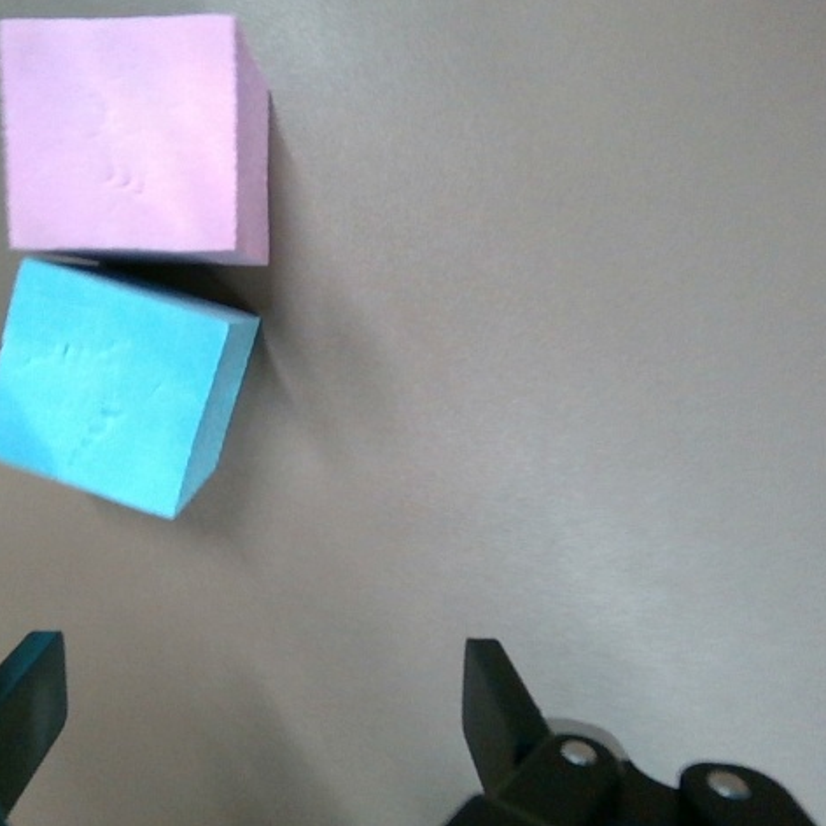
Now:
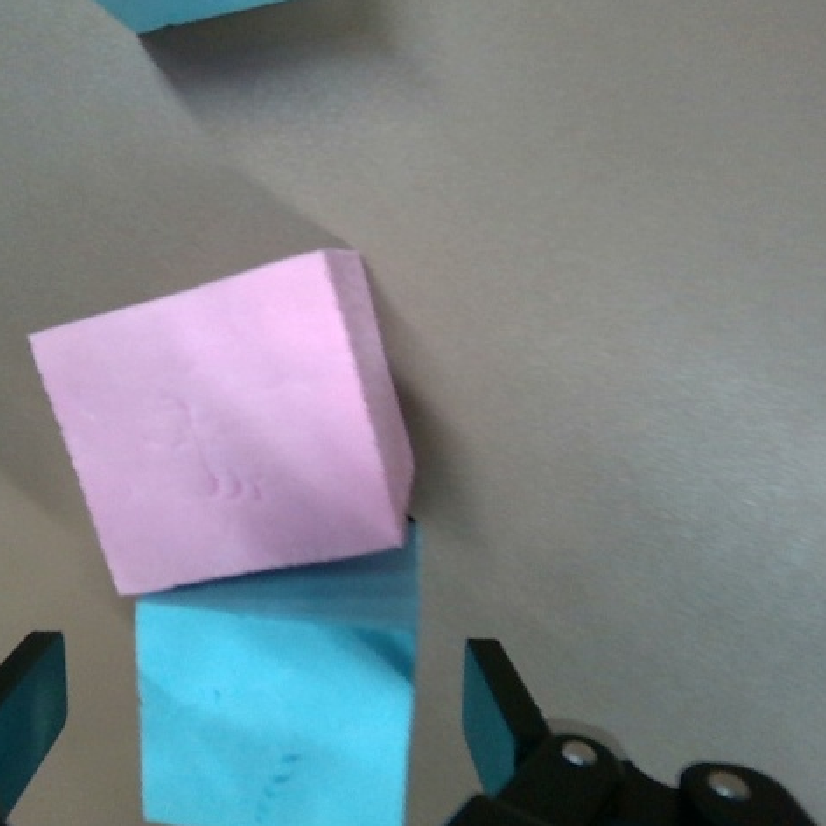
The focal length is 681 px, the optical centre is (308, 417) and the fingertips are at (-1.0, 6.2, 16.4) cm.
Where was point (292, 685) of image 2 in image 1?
[129, 352]
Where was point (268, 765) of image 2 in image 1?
[92, 417]
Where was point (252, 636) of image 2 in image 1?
[109, 306]
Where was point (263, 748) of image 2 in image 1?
[94, 402]
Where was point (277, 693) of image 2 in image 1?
[117, 357]
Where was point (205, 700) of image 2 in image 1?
[57, 352]
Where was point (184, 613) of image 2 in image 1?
[59, 274]
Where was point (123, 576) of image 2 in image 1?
[18, 232]
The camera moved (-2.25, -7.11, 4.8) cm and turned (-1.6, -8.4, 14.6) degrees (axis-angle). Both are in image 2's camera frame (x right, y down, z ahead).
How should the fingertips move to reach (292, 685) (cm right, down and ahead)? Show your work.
Same point in image 1: (129, 352)
Lens distortion: small
Without the rotation = (129, 352) rotated by (1.6, 8.4, -14.6) degrees = (219, 369)
Shift in y = 369 - 685 = -316 px
Pixels from centre = 369 - 417 = -48 px
Depth = (focal length * move down - pixels from centre * move ahead) / shift = (681 * (-7.11) - (-48) * 4.8) / (-316) = (-4841.91 - (-230.4)) / (-316) = -4611.51 / (-316) = 14.6 cm
Right of the camera = (x - centre x) * depth / focal length = (292 - 308) * 14.6 / 681 = -0.3 cm
Down from the camera = (y - centre y) * depth / focal length = (685 - 417) * 14.6 / 681 = 5.7 cm
Offset = (right, down, depth) - fingertips = (-0.3, 5.7, 14.6) - (-1.0, 6.2, 16.4) = (0.7, -0.5, -1.8) cm
Between the fingers? yes
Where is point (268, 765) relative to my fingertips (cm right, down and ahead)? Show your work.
Same point in image 1: (92, 417)
Lens distortion: small
Without the rotation = (92, 417) rotated by (1.6, 8.4, -14.6) degrees = (201, 439)
Shift in y = 439 - 765 = -326 px
Pixels from centre = 439 - 417 = 22 px
Depth = (focal length * move down - pixels from centre * move ahead) / shift = (681 * (-7.11) - 22 * 4.8) / (-326) = (-4841.91 - 105.6) / (-326) = -4947.51 / (-326) = 15.2 cm
Right of the camera = (x - centre x) * depth / focal length = (268 - 308) * 15.2 / 681 = -0.9 cm
Down from the camera = (y - centre y) * depth / focal length = (765 - 417) * 15.2 / 681 = 7.8 cm
Offset = (right, down, depth) - fingertips = (-0.9, 7.8, 15.2) - (-1.0, 6.2, 16.4) = (0.1, 1.6, -1.2) cm
Between the fingers? maybe
